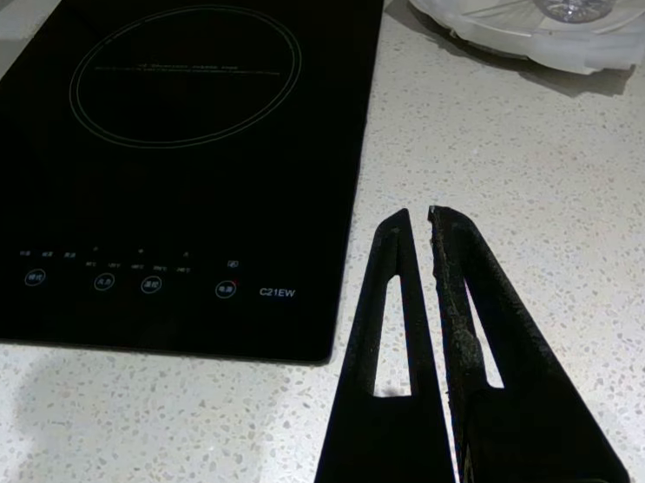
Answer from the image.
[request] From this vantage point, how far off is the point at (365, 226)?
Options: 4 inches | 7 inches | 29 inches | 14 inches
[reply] 14 inches
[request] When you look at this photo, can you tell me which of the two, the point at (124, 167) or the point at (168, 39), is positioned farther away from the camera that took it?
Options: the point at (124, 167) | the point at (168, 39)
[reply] the point at (168, 39)
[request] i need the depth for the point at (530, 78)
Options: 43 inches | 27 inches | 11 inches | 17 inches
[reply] 17 inches
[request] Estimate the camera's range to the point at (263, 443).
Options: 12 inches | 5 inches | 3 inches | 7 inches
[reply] 12 inches
